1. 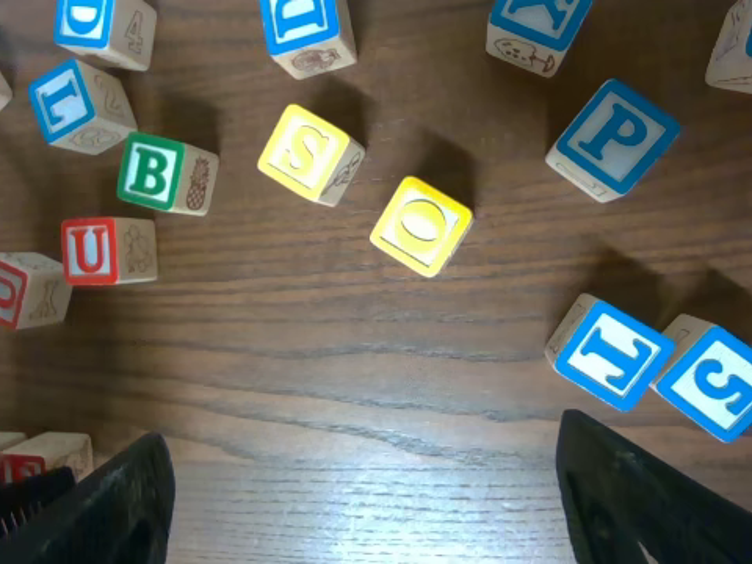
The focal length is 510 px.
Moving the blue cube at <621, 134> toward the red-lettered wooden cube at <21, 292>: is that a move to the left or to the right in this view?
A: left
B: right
A
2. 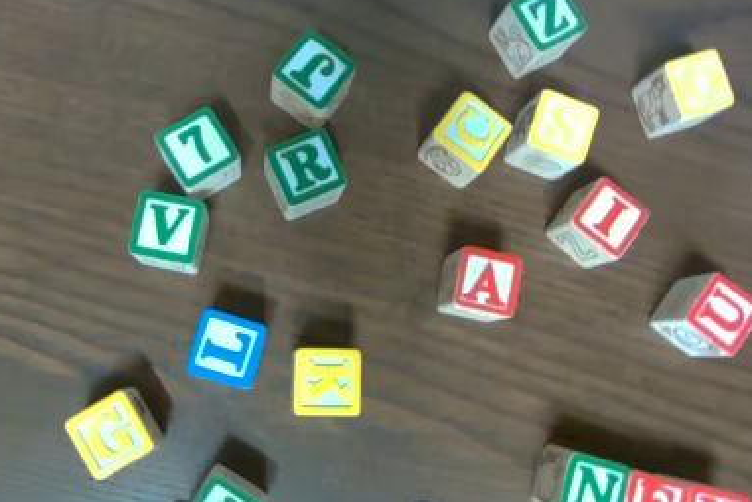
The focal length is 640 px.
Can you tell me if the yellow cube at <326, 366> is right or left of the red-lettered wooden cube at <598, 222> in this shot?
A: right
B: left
B
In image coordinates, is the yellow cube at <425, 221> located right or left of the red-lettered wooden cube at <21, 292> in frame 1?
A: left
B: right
B
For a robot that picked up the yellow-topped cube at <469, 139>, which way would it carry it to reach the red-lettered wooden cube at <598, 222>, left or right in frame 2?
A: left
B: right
B
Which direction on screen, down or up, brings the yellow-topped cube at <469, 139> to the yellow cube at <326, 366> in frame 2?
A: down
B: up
A
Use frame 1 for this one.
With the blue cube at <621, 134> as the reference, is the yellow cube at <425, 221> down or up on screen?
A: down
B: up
A
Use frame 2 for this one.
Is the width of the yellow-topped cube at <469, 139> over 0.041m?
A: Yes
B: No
B
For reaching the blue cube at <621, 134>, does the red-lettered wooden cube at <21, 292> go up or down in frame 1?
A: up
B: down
A
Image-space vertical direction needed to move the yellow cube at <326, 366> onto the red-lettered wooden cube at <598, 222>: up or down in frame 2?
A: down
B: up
B
